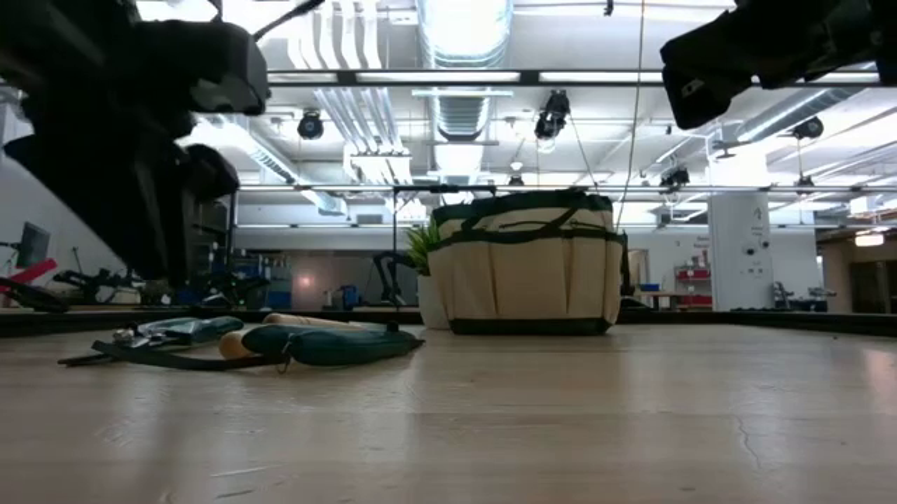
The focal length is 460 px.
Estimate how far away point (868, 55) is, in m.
0.327
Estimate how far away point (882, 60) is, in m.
0.357
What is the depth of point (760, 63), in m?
0.296
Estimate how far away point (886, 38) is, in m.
0.318
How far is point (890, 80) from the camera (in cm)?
35.5
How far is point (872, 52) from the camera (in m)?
0.325
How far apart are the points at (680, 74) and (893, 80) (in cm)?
15.0
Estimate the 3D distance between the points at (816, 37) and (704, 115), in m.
0.095
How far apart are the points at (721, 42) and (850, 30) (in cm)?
9.2
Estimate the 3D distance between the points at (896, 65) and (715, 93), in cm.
14.1
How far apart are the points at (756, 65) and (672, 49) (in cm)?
5.6
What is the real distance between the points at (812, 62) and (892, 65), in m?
0.107
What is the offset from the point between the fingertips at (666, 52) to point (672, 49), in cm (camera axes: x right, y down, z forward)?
0.1, 0.0, -0.5
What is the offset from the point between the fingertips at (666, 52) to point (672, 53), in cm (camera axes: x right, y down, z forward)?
0.1, 0.3, -0.5
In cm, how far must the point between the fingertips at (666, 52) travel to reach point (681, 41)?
1.0
